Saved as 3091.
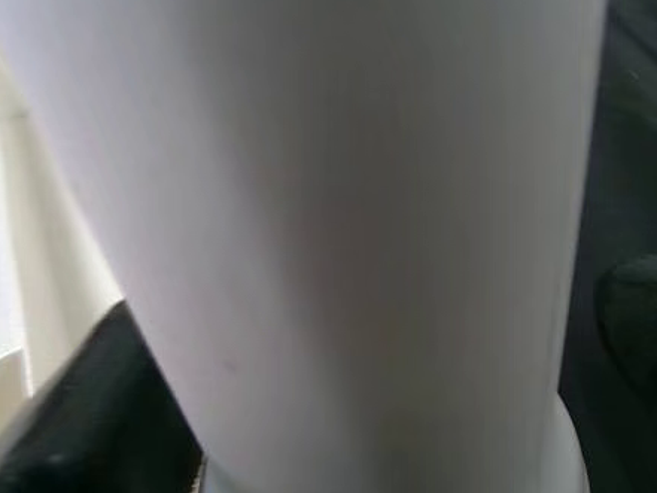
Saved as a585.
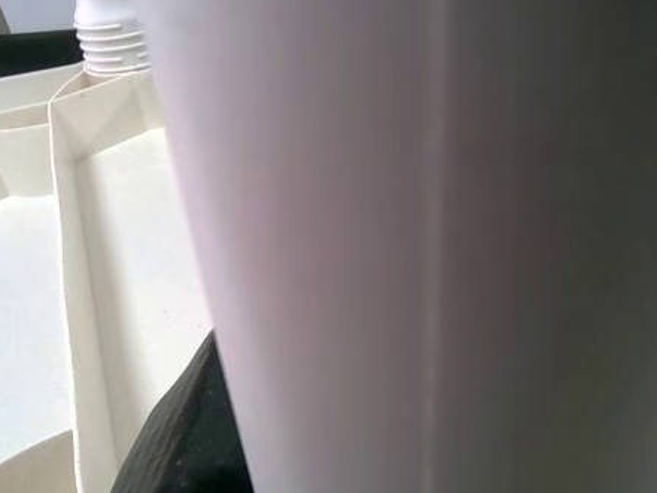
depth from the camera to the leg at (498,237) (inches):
1.9
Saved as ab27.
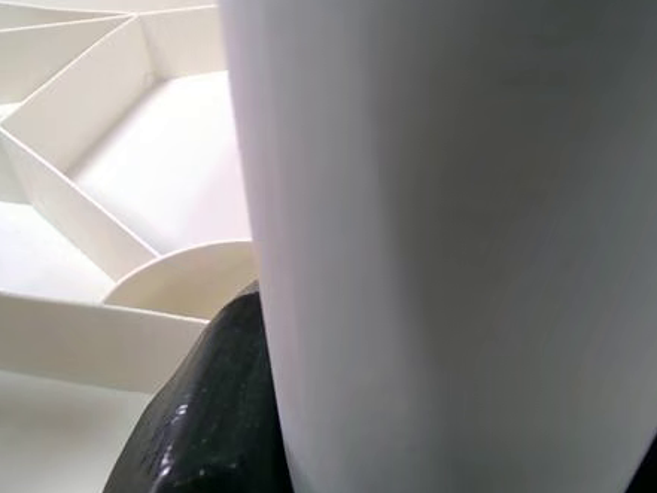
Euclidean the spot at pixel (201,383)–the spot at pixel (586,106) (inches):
1.7
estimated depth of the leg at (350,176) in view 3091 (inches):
1.6
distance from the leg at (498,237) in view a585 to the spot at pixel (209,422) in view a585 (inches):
1.4
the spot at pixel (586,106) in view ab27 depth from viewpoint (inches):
1.7
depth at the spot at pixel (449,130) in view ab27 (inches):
1.8
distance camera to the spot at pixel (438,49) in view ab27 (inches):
1.7
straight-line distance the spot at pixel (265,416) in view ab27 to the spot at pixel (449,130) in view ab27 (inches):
1.3
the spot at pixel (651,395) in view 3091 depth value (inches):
2.8
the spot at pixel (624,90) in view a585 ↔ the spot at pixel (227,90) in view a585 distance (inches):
1.2
